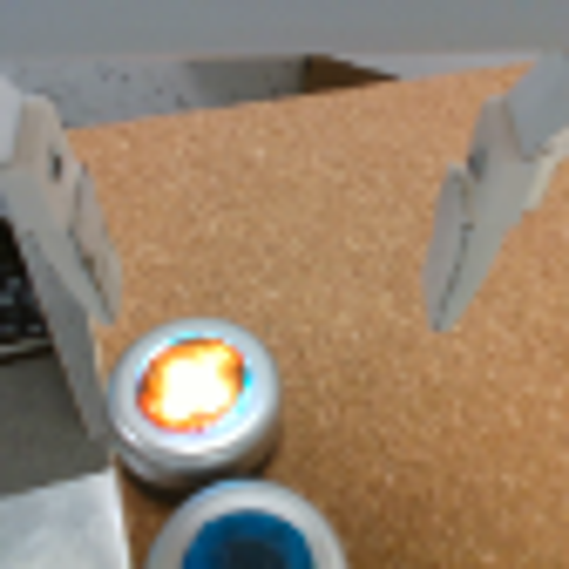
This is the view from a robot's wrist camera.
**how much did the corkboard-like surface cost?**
can't tell from a photo

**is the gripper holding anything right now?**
no, the fingers are open with nothing held between them.

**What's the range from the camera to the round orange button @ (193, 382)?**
around 28.2 centimetres

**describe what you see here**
two gripper fingers reach in from the left and right over a speckled brown, cork-like surface. near the bottom left are two round silvery things, one with a bright glowing orange and white top and the other with a blue center, partly cut off. there's some grey and dark stuff along the left edge.

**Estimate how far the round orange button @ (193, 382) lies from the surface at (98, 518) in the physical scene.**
around 58.0 centimetres

